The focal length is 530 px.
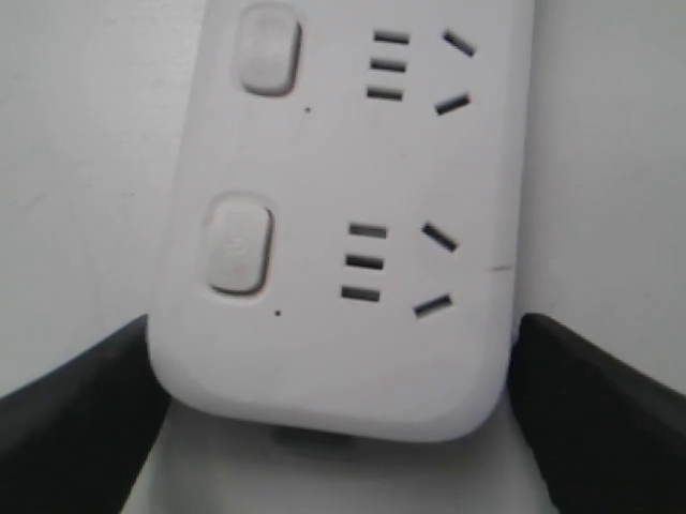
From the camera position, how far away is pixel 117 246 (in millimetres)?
133

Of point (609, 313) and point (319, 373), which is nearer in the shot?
point (319, 373)

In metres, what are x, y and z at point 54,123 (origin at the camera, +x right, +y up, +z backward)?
(-0.075, 0.029, -0.139)

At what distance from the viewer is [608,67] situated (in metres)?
0.14

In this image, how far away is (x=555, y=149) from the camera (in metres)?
0.14

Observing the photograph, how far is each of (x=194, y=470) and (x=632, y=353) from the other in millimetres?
106

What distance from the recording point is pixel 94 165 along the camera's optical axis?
13.7cm

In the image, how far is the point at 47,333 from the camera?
0.424 ft

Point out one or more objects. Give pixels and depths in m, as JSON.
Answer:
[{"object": "strip", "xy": [343, 354], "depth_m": 0.088}]

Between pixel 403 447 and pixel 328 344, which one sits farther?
pixel 403 447

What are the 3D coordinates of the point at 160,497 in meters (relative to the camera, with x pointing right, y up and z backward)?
(-0.041, -0.060, -0.120)

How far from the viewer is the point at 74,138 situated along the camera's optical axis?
0.14 meters

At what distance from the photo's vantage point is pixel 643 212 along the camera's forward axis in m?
0.13

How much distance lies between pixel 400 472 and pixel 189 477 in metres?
0.05

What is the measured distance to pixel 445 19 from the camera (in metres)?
0.10

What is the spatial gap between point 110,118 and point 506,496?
0.438ft

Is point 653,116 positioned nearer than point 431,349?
No

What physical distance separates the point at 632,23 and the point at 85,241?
15.5cm
